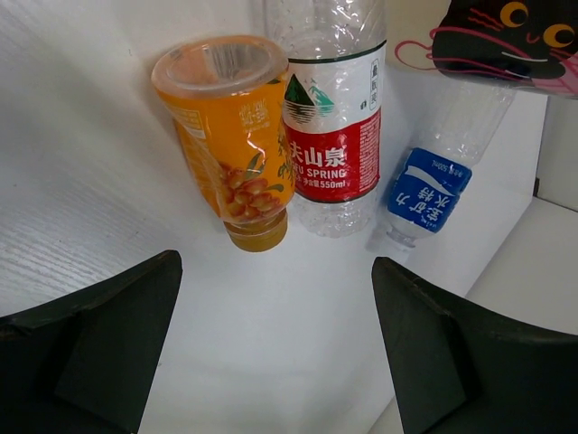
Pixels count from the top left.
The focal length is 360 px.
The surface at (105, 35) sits 15.4 centimeters from the camera.
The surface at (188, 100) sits 13.6 centimeters from the camera.
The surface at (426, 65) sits 24.8 centimeters from the camera.
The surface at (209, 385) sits 32.0 centimeters from the camera.
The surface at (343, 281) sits 40.2 centimeters from the camera.
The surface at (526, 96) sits 53.4 centimeters from the camera.
